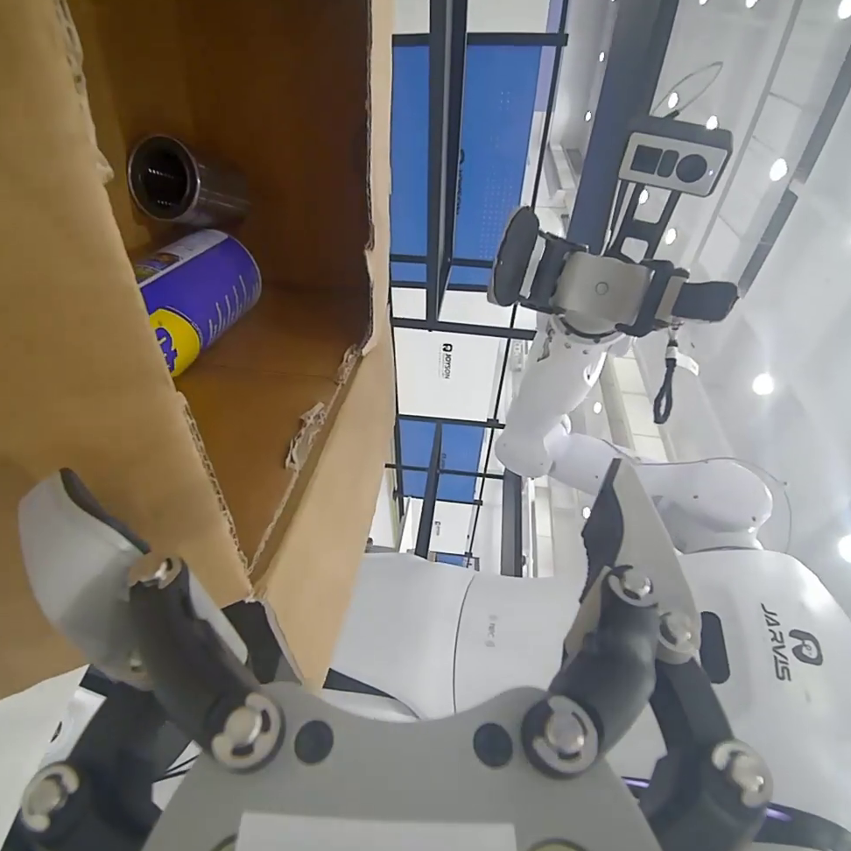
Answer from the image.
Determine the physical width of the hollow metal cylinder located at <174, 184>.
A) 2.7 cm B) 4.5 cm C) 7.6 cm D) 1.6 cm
B)
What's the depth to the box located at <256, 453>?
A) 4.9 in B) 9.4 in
B)
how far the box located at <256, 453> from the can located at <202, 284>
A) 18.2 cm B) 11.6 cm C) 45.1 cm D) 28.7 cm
B)
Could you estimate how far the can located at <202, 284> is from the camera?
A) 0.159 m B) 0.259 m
B)
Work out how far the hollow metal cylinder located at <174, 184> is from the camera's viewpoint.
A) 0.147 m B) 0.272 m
B)
